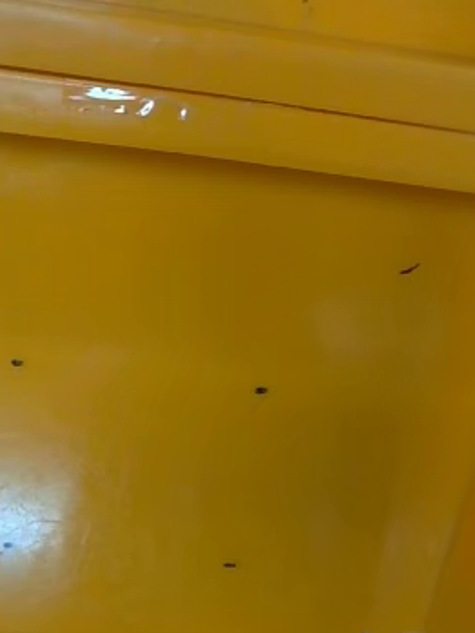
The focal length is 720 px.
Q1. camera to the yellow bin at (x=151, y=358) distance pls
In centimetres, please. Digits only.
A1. 27.1

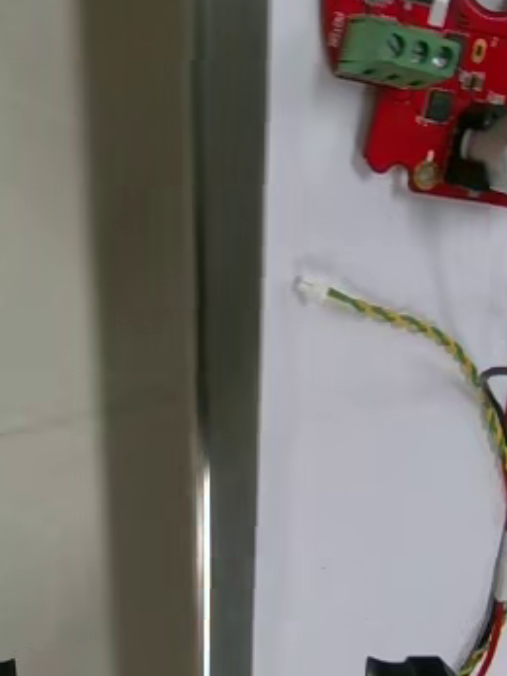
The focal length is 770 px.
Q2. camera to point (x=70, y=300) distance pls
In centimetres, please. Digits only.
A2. 13.6

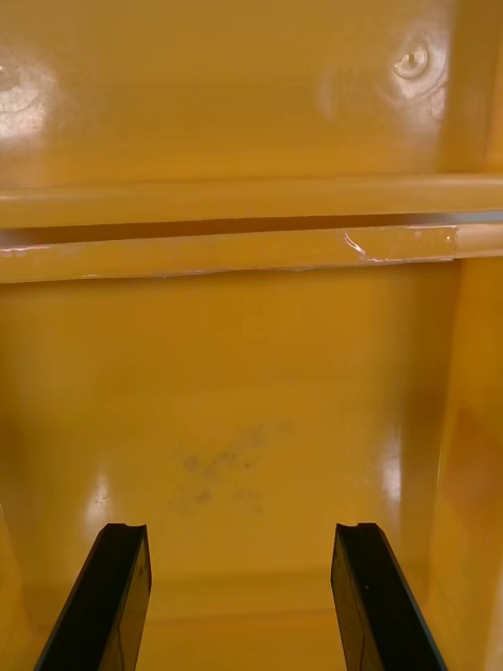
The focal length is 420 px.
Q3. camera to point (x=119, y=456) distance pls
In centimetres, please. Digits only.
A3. 26.8

